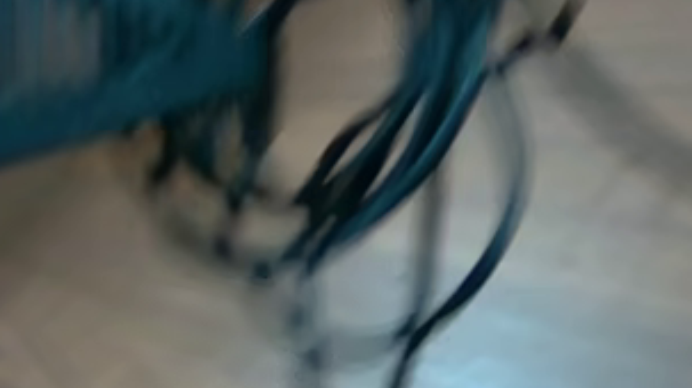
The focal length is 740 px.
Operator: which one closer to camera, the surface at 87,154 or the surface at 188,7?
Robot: the surface at 188,7
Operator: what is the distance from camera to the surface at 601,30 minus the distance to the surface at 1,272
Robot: approx. -24.0 cm
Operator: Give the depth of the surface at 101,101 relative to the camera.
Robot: approx. 15.4 cm
